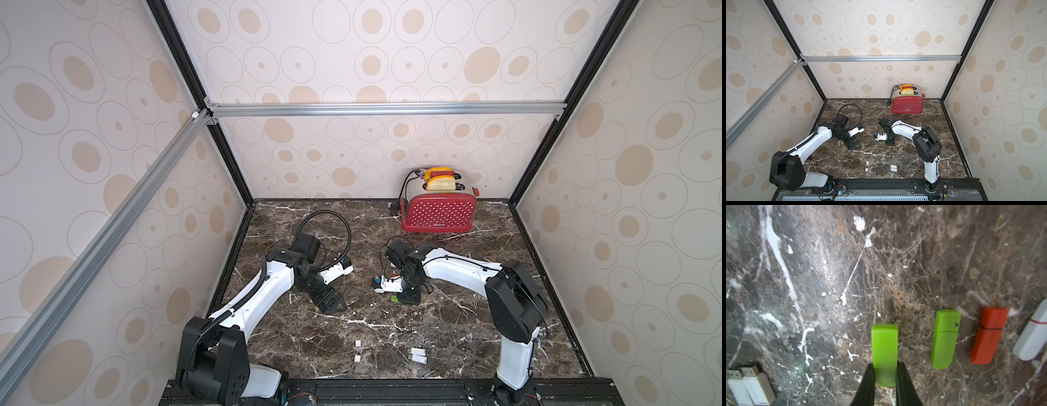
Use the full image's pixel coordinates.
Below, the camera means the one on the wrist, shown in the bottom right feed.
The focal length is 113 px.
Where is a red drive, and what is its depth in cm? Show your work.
Position in the image: (989, 335)
Edges: (980, 364), (997, 307)
Size in pixels = √((997 - 980)² + (364 - 307)²) = 59 px
Actual size ≈ 5.5 cm
Depth = focal length · actual size / size in pixels = 113 · 5.5 / 59 = 10.5 cm
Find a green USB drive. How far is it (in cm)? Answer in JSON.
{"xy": [885, 344], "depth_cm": 7.6}
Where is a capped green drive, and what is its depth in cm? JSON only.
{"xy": [945, 338], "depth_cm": 10.2}
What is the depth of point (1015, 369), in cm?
12.5
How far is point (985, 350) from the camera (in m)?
0.107
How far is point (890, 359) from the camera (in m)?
0.081
